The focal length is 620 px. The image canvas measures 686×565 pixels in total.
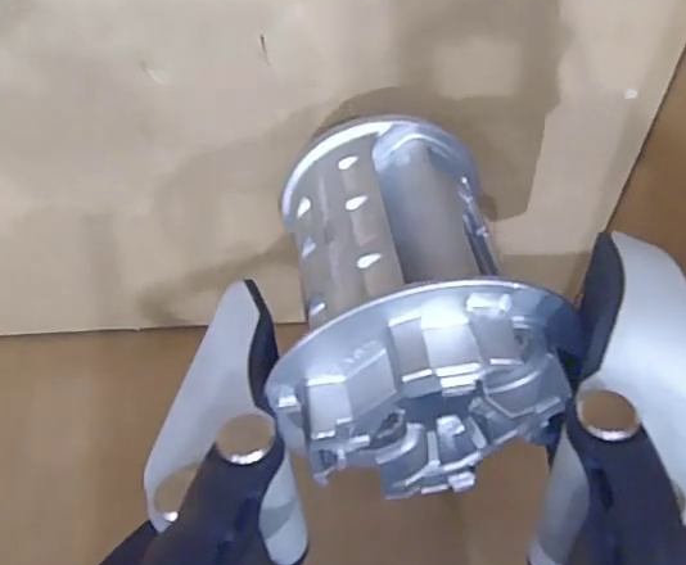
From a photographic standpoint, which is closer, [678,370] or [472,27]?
[678,370]

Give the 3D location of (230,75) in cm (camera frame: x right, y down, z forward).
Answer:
(-2.5, -4.5, 13.9)

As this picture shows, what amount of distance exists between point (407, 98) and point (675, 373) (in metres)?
0.089

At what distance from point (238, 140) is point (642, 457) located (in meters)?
0.114

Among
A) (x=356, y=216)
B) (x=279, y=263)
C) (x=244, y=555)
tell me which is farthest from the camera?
(x=279, y=263)

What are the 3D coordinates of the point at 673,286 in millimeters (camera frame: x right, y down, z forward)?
(55, 2, 98)

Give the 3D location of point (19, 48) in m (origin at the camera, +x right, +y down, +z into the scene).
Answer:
(-0.065, -0.047, 0.132)

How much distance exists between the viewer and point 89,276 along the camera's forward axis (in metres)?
0.182

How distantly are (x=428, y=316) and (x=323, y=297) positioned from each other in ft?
0.079

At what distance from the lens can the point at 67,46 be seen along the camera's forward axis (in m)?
0.133

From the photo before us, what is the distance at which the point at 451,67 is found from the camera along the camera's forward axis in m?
0.140

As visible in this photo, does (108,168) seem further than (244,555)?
Yes

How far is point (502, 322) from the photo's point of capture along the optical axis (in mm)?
98

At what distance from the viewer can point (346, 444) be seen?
0.330 ft

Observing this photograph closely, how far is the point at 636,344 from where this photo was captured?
90 millimetres

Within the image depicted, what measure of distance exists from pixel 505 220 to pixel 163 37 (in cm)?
10.3

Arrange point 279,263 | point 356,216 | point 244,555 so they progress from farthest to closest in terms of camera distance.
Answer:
point 279,263 > point 356,216 > point 244,555

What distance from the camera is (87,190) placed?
160 millimetres

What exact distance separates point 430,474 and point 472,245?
41 mm

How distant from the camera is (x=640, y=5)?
0.131 m

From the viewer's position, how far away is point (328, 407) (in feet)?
0.328
